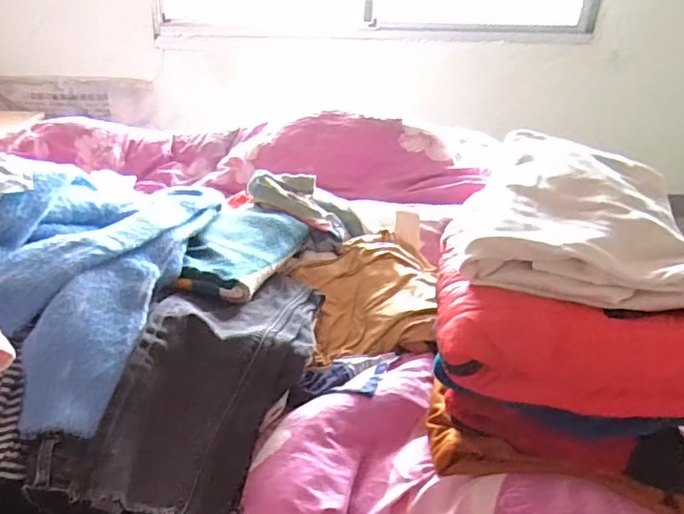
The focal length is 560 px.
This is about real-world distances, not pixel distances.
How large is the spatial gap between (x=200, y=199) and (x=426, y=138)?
0.645 meters

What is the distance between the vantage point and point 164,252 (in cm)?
70.1

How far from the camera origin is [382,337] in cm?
76.9

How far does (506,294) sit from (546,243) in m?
0.052

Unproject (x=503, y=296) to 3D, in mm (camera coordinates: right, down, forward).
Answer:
(134, 33, 486)

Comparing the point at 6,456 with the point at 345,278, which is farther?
the point at 345,278

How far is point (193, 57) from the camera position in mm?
2594

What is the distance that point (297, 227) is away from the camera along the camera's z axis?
0.871 metres

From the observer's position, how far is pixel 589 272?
1.526ft

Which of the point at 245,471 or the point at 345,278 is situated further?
the point at 345,278

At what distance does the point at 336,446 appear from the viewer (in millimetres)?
569

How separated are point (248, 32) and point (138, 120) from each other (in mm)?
663

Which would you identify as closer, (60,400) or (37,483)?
(37,483)

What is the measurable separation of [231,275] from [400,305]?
0.772ft

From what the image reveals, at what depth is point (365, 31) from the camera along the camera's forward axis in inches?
103.40

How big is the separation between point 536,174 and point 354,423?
1.022 feet

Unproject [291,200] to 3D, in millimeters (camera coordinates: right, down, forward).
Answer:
(-84, -92, 934)

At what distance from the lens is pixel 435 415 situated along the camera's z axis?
60.0 centimetres

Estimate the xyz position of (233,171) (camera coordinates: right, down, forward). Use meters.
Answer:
(-0.250, -0.196, 1.290)

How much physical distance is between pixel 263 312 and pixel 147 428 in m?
0.218

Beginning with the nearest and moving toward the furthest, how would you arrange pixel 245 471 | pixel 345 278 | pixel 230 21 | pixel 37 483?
1. pixel 37 483
2. pixel 245 471
3. pixel 345 278
4. pixel 230 21

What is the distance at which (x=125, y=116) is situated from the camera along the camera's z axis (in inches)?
104.33

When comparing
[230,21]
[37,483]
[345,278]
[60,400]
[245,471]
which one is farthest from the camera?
[230,21]
